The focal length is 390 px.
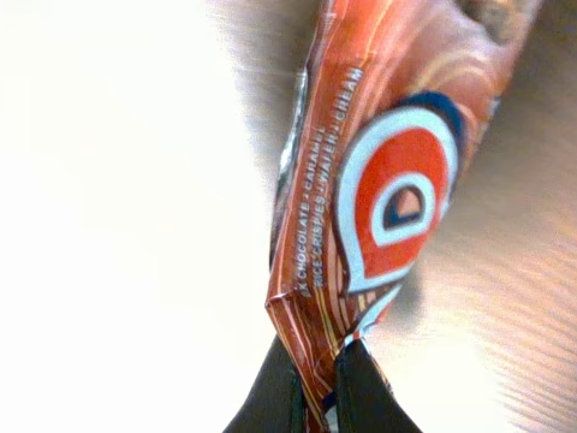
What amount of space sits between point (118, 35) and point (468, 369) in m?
0.164

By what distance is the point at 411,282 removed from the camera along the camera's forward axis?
127 mm

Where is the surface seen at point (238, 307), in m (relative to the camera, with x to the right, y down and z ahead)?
(-0.016, 0.030, 0.128)

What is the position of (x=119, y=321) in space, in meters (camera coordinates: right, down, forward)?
(-0.054, 0.034, 0.129)

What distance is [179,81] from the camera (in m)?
0.090

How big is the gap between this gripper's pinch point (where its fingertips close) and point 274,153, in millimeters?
52

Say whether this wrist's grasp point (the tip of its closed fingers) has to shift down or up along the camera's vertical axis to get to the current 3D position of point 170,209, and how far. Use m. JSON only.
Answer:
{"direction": "up", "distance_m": 0.036}

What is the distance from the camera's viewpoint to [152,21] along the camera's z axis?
8.4cm

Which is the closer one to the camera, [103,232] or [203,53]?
[203,53]

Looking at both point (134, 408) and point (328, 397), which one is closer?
point (328, 397)

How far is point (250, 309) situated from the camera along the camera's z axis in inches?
5.08

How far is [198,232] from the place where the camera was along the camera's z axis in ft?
0.369

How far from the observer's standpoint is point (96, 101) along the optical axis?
9.2cm

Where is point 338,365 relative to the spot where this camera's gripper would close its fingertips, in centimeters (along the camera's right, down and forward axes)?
(0.5, -0.7, -2.4)

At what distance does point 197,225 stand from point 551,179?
0.103 m

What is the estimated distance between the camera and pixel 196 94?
92mm

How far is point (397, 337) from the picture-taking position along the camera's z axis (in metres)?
0.141

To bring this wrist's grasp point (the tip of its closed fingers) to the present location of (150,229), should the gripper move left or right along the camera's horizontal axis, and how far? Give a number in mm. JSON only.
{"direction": "left", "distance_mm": 43}

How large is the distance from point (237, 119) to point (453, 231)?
0.237 feet

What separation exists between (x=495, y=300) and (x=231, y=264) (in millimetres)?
93

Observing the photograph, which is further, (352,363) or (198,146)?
(198,146)

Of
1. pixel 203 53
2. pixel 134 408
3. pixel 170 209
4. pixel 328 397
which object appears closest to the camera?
pixel 328 397

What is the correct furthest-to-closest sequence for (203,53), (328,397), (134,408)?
(134,408) > (203,53) > (328,397)

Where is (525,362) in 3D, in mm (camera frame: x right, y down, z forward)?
(97, 60, 153)

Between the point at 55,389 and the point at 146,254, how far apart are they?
2.87 inches

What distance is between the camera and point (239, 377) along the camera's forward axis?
5.78 inches

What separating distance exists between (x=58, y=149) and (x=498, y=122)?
0.112 metres
